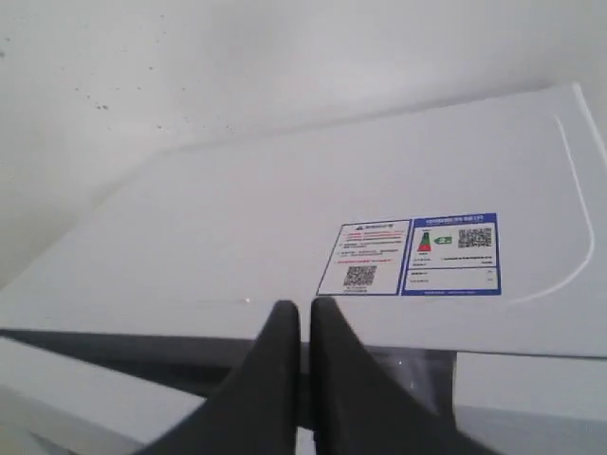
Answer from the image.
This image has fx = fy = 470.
Prompt: Give me the depth of the spot at pixel (603, 189).
(A) 253 millimetres
(B) 389 millimetres
Response: A

Prompt: Checking: how far is the spot at pixel (597, 150) from my camera right now?
(A) 612 millimetres
(B) 1310 millimetres
(C) 286 millimetres
Response: C

Prompt: which is nearer, the spot at pixel (228, 296) or the spot at pixel (496, 262)
(A) the spot at pixel (496, 262)
(B) the spot at pixel (228, 296)
Response: A

Prompt: Is the spot at pixel (596, 230) less than 96 millimetres away from where the picture was taken?
(A) Yes
(B) No
Response: B

